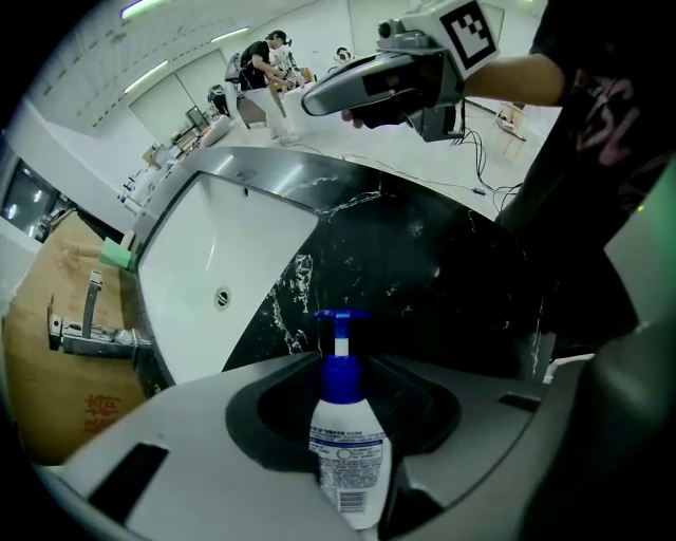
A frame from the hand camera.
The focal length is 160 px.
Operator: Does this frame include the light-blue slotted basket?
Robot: No.
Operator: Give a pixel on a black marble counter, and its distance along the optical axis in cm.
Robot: (444, 264), 12.8 centimeters
